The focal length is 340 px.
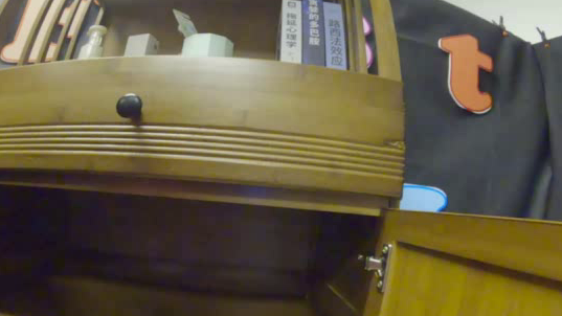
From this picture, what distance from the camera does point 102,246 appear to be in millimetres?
637

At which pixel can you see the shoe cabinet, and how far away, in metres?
(179, 129), 0.333 metres

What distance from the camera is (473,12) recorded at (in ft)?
3.404

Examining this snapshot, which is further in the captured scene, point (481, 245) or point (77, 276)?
point (77, 276)

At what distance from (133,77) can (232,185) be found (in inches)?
6.98

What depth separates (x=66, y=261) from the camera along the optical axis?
0.602 meters

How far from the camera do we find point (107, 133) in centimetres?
32.1

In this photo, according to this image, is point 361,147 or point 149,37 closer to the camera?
point 361,147

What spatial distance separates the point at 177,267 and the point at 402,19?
3.500ft

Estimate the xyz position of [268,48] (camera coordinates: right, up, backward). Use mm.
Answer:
(-22, 303, -779)

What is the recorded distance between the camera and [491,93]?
921mm

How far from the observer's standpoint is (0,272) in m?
0.377

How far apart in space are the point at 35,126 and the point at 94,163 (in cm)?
10.3

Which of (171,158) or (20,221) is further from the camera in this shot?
(20,221)

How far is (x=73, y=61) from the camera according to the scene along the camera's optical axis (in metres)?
0.338

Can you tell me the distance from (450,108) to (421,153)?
0.202 m

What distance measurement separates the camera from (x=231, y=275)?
644 mm

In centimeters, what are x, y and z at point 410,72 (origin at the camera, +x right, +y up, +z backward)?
(38.6, 30.0, -92.7)
